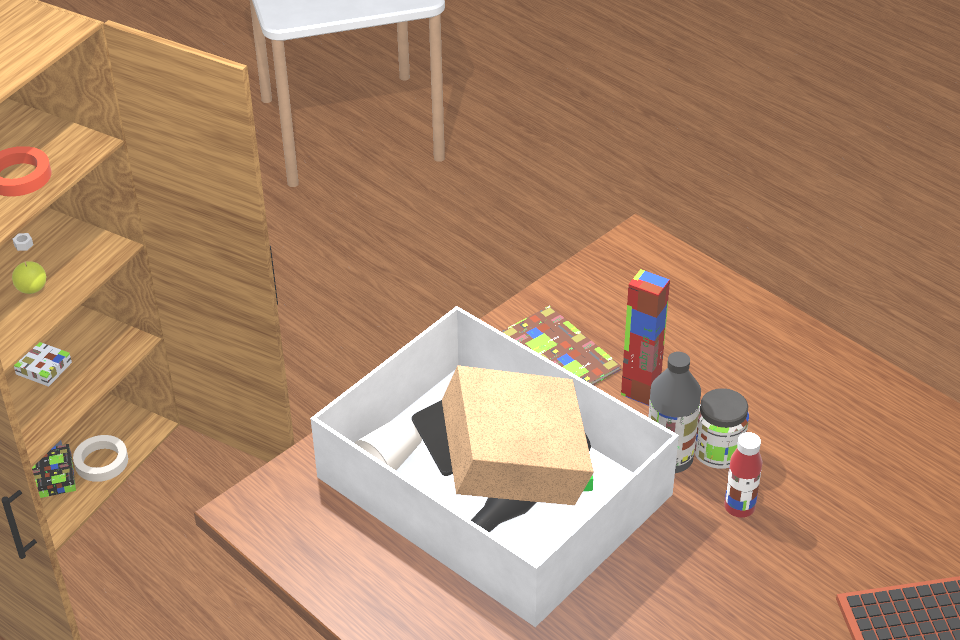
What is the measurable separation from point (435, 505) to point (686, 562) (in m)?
0.35

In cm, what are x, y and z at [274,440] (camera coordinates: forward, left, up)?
(337.1, 42.2, -24.7)

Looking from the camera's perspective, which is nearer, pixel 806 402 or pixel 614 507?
pixel 614 507

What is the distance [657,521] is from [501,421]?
0.911 feet

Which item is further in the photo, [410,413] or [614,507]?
[410,413]

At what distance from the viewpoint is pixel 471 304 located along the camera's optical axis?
3.79 metres

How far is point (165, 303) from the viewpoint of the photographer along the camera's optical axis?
3.27 meters

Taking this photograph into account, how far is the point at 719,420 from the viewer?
2.26 metres

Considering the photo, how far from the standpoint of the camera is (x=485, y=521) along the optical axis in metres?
2.20

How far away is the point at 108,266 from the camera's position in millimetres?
3131

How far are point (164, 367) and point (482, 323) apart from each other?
1.23 metres

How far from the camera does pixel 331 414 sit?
2266 millimetres

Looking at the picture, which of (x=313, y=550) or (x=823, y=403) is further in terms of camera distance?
(x=823, y=403)

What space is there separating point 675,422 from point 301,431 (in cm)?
141.3

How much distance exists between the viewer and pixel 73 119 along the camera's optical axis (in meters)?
3.05

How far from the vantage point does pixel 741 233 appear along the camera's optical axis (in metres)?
3.97

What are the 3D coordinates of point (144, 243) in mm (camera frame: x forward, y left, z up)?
(3177, 649, 148)
